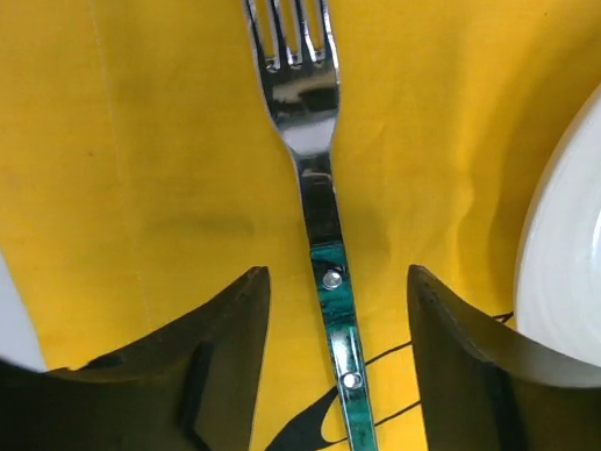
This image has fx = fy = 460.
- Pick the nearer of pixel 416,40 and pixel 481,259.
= pixel 416,40
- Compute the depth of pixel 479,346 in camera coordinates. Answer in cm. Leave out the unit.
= 8.0
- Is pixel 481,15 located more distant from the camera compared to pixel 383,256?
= no
